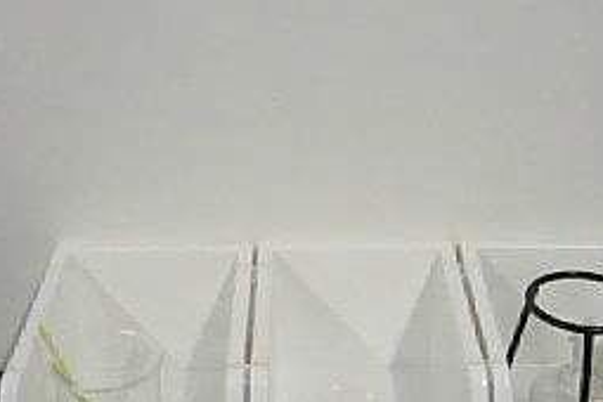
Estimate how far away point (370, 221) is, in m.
0.909
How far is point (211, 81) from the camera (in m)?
0.860
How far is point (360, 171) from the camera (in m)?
0.893
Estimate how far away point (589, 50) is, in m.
0.854
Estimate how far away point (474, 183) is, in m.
0.897
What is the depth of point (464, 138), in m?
0.882
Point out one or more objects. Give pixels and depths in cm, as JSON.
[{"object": "large glass beaker", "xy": [100, 384], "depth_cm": 93.2}, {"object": "black wire tripod stand", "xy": [530, 308], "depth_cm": 91.7}]
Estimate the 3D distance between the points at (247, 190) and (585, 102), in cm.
26.5
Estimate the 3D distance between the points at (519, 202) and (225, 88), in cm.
24.2
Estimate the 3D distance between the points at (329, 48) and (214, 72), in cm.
8.7
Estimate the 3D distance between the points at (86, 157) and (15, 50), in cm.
9.5
